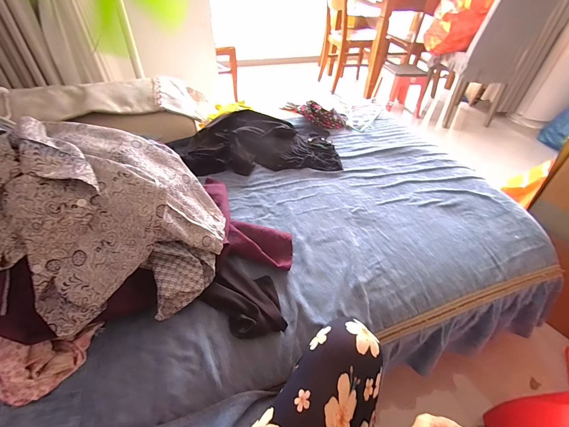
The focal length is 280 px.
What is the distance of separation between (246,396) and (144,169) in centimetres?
40.6

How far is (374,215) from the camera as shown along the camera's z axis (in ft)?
2.376

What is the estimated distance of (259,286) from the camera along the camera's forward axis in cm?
54.7

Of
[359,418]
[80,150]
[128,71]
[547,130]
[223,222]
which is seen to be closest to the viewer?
[359,418]

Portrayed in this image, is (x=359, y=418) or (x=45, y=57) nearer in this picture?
(x=359, y=418)

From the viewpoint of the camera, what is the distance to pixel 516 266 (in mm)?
656

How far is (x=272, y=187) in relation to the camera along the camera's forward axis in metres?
0.802

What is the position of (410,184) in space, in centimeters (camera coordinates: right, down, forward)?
(36.8, -8.3, 82.6)

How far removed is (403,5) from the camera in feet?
6.954

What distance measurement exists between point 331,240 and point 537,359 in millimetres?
971

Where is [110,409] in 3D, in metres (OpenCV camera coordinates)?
(-0.250, 0.282, 0.410)

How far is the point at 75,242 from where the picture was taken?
388mm

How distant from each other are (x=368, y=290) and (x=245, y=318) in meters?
0.249

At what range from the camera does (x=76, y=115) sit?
814mm

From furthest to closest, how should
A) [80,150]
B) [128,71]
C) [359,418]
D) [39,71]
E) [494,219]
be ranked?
[128,71] > [39,71] > [494,219] > [80,150] > [359,418]

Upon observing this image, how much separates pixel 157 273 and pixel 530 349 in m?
1.298

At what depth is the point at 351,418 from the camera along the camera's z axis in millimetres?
367

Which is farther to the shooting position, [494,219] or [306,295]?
[494,219]

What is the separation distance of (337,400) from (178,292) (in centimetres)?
29.4

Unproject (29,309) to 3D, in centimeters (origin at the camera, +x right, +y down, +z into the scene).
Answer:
(-34.4, 12.9, 38.4)

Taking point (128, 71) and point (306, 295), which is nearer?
point (306, 295)

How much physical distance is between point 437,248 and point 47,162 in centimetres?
74.6

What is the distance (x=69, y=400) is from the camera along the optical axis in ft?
1.330
